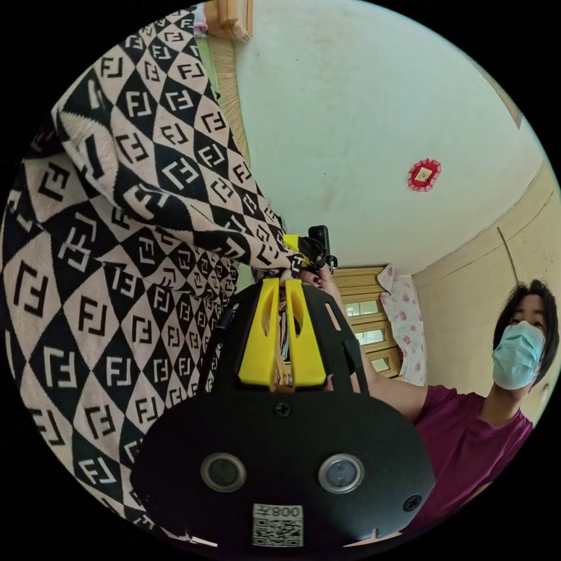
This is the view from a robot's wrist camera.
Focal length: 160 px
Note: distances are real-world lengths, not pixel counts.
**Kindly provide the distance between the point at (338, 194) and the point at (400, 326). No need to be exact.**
1.88 meters

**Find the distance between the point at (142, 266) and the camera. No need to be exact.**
0.12 meters

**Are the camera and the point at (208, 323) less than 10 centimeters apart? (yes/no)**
no

